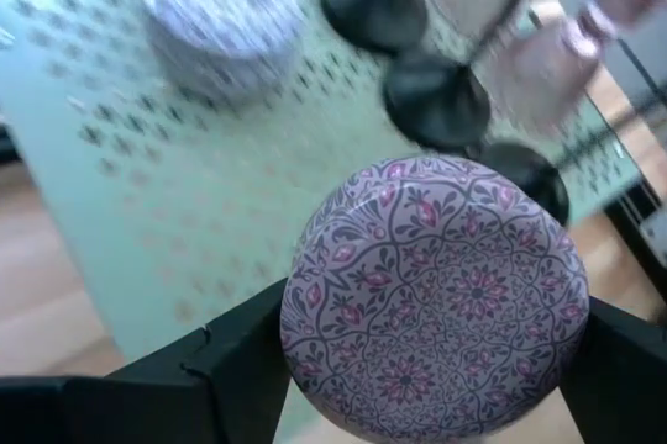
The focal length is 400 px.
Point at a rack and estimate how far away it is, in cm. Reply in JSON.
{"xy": [132, 211], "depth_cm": 15.7}
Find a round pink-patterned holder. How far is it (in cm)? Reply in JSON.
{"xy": [436, 296], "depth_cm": 7.8}
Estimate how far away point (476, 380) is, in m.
0.083
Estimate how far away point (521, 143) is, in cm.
23.4
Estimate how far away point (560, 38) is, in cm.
22.6
